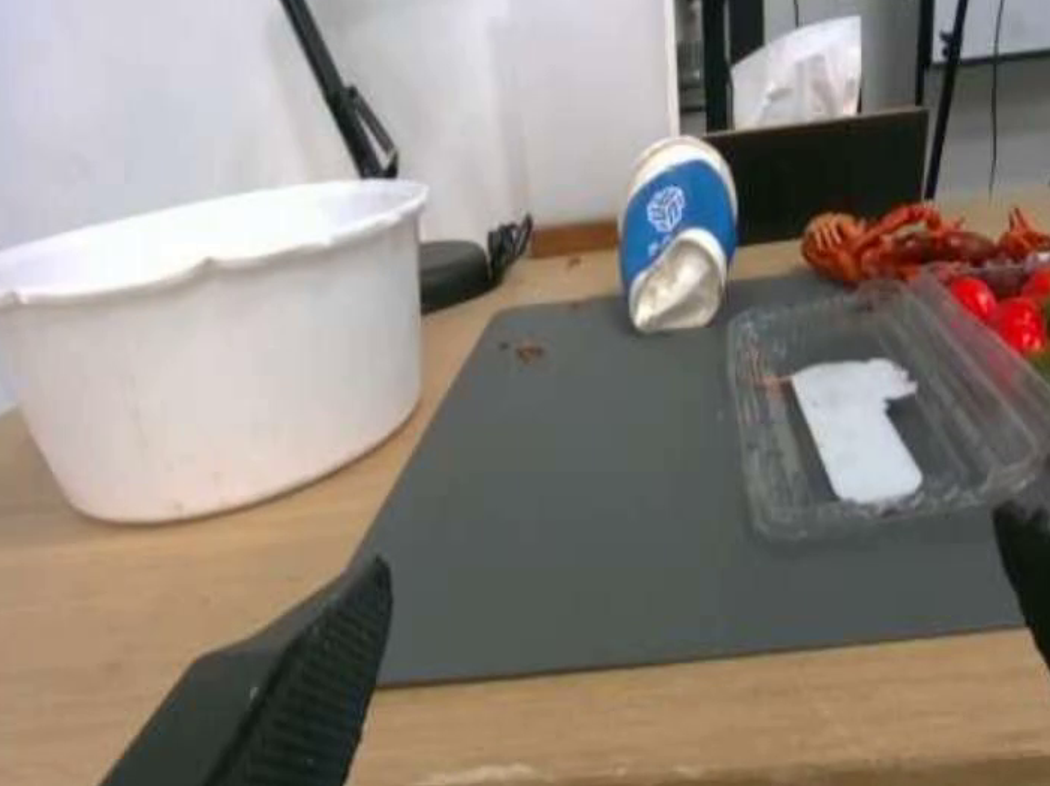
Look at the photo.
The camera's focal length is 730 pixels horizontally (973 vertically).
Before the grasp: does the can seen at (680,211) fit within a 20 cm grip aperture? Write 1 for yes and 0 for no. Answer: 1
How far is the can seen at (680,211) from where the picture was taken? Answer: 51.5 cm
